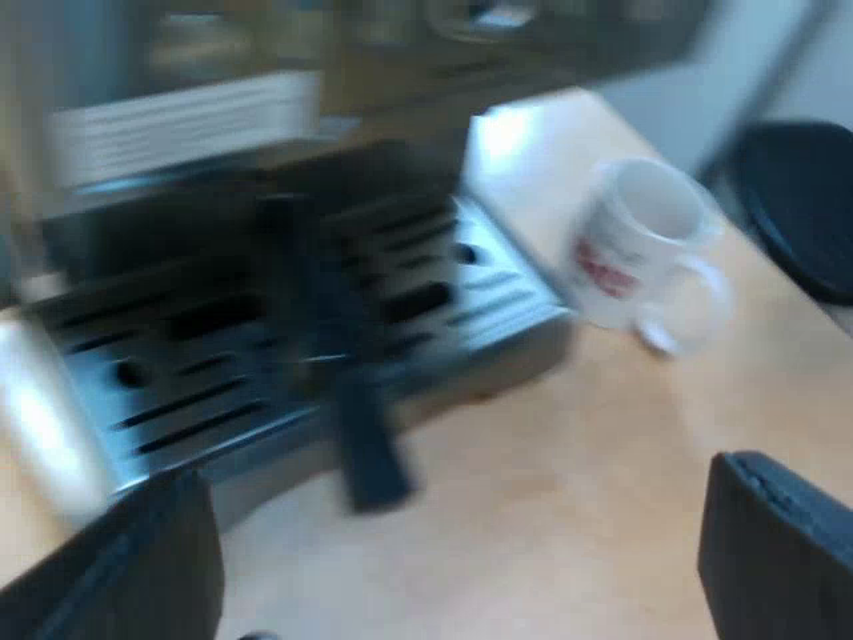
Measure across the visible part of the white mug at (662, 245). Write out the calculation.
Physical size ≈ 11.3 cm
Edges: (633, 327), (688, 176)
Size in pixels = √((688 − 633)² + (327 − 176)²) = 161 px
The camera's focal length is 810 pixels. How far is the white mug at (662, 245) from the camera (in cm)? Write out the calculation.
Distance from the camera = focal length × physical size / size in pixels = 810 × 11.3 / 161 = 56.9 cm
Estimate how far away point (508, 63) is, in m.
0.29
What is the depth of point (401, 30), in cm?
24.6
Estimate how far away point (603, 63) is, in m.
0.33
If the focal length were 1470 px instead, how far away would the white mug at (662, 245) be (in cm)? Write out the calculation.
Distance from the camera = focal length × physical size / size in pixels = 1470 × 11.3 / 161 = 103.2 cm
